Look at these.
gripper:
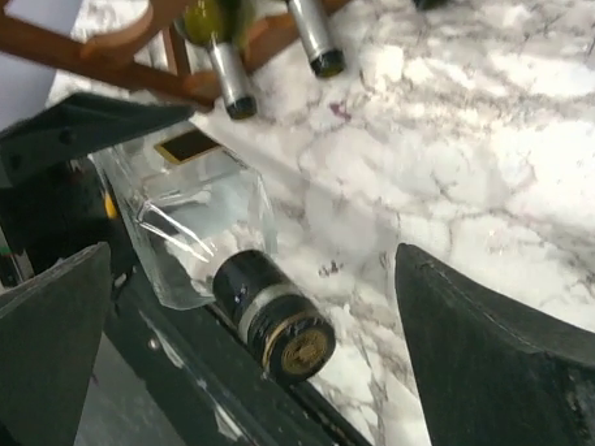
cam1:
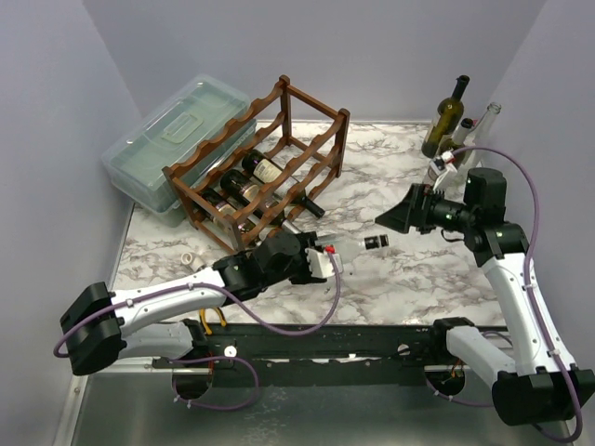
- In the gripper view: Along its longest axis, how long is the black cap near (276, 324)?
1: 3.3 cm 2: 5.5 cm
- 2
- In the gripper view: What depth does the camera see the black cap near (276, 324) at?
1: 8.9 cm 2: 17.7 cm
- 2
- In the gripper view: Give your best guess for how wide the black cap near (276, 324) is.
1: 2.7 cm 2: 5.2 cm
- 1
